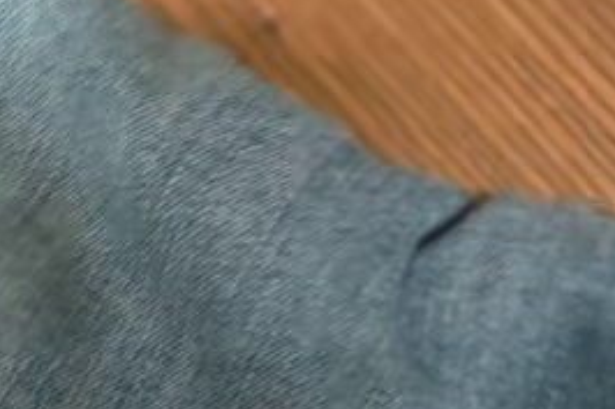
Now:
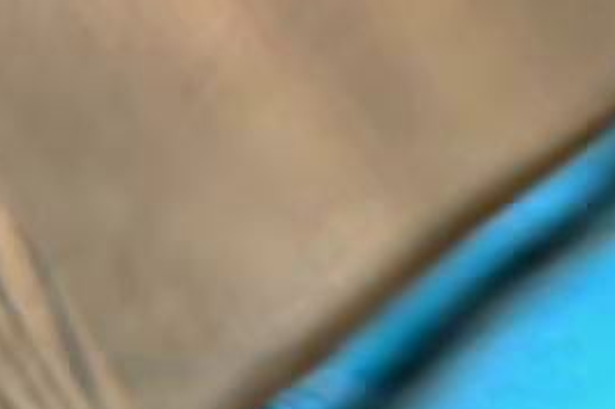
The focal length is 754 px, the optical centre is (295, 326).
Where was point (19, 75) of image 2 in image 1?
out of view
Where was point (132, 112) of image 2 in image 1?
out of view
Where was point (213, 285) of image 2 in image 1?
out of view
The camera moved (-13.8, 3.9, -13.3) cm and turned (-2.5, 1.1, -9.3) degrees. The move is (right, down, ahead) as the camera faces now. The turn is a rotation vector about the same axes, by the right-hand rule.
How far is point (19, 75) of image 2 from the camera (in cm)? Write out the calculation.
In image 1: out of view, so can't triangulate
Estimated depth ≈ 22.2 cm
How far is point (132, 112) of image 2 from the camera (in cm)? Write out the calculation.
In image 1: out of view, so can't triangulate
Estimated depth ≈ 22.6 cm
